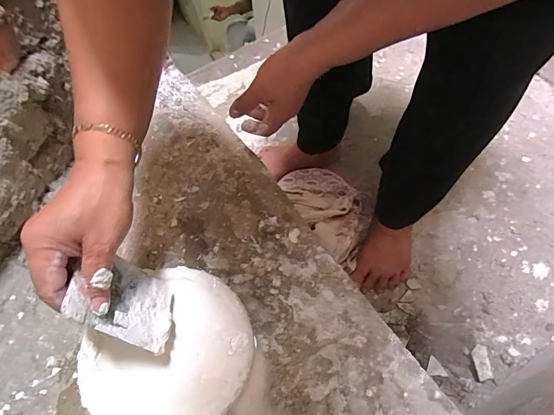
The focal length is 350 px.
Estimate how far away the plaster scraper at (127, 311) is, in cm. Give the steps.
Edges: (70, 279), (172, 321)
True size ≈ 10.2 cm
Apparent size = sqrt((172 - 70)^2 + (321 - 279)^2) = 110 px
Distance = focal length * true size / apparent size = 350 * 10.2 / 110 = 32.5 cm
